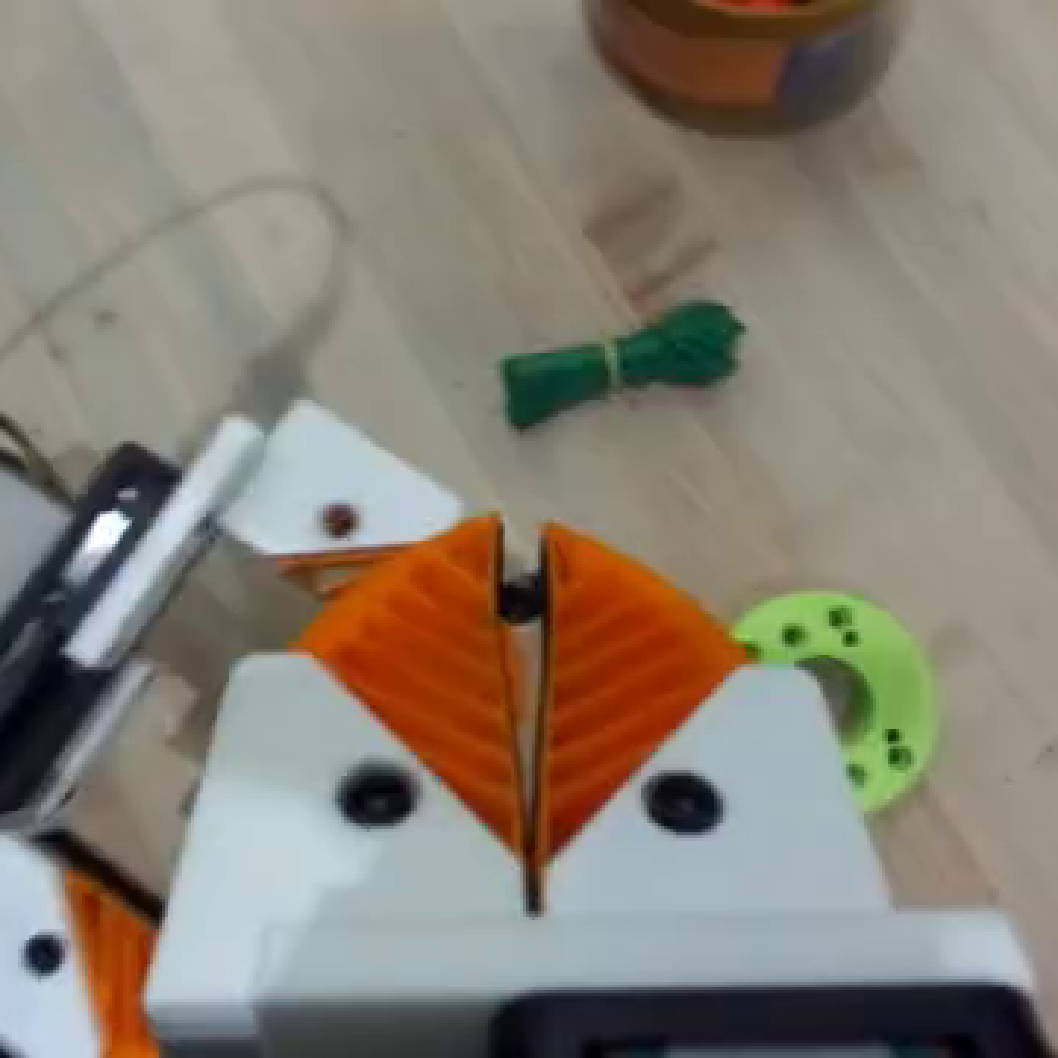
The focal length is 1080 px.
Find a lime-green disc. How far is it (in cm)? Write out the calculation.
Pixel: (830, 633)
Edge pixels: (792, 594), (924, 771)
Apparent span = sqrt((924 - 792)^2 + (771 - 594)^2) = 221 px
True span ≈ 8.3 cm
Distance = focal length * true span / apparent span = 1080 * 8.3 / 221 = 40.6 cm
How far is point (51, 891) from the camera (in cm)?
26.4
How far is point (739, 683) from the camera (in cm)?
15.9
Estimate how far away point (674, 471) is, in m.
0.45
